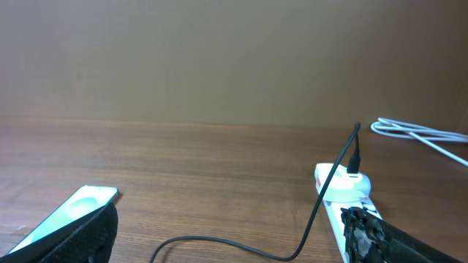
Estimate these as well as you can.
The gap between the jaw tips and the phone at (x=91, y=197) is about 36 centimeters.
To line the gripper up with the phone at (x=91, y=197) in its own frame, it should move 22 centimeters left and 18 centimeters down.
